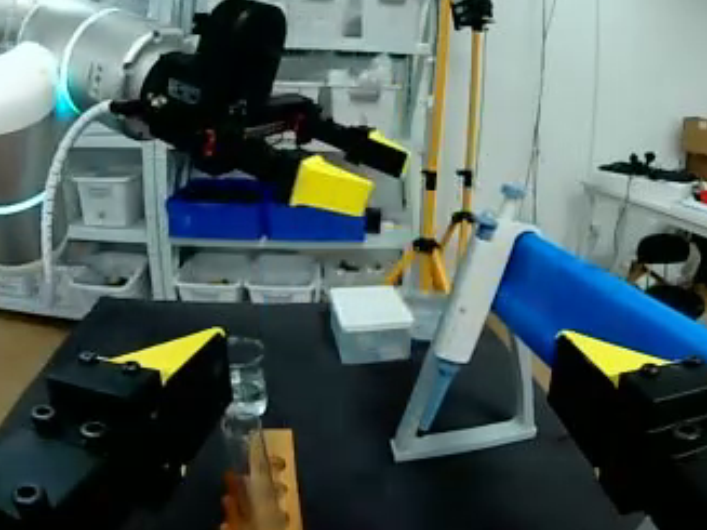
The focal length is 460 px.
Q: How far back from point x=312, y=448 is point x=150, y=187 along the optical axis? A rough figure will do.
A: 1327 mm
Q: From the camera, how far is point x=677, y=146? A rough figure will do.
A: 2650 mm
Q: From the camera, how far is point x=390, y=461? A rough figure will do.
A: 457 mm
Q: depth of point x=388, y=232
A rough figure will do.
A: 2042 mm
